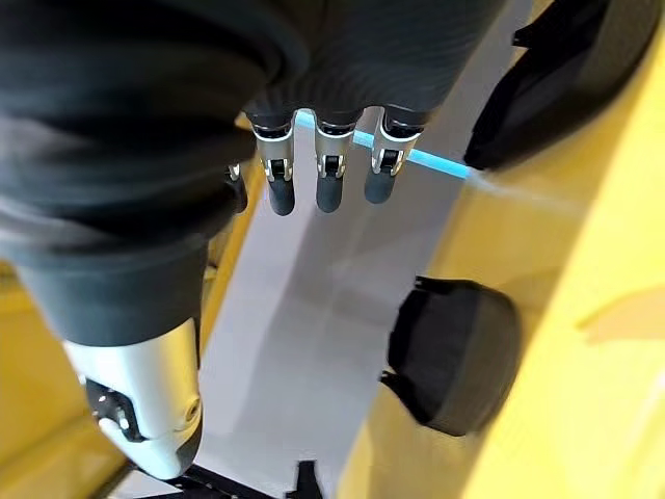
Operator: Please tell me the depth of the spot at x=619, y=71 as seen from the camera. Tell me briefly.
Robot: Around 24.9 centimeters.
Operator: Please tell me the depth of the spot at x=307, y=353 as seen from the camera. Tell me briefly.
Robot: Around 83.8 centimeters.
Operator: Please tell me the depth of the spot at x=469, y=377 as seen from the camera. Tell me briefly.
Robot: Around 25.4 centimeters.
